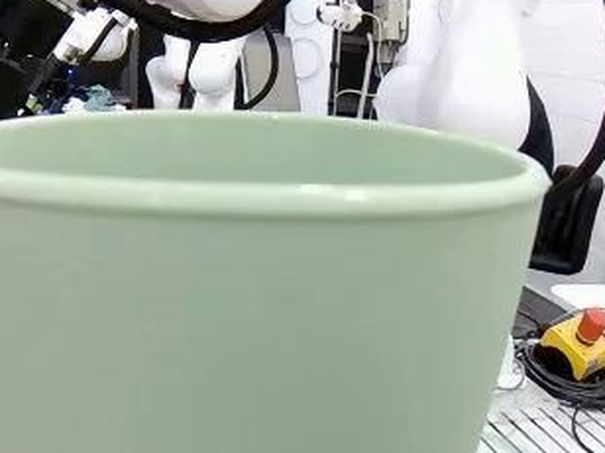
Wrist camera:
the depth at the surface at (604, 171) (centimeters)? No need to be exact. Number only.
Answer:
316
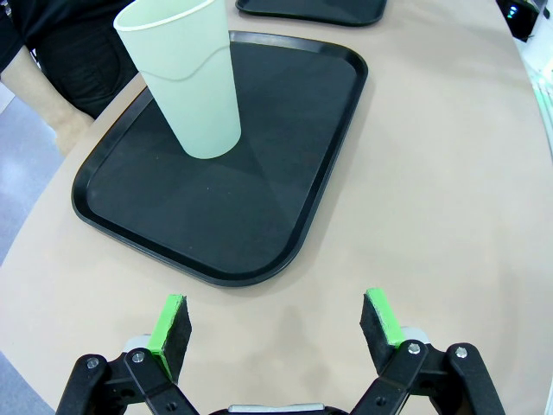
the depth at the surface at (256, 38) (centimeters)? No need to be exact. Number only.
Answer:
41
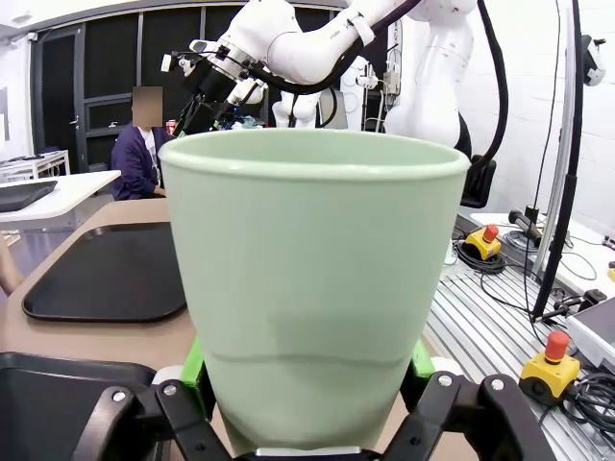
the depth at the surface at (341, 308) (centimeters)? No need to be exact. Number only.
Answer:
7
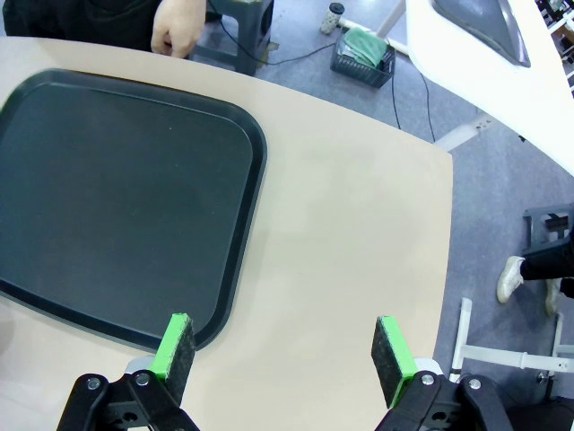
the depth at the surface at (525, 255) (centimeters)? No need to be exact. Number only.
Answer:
130
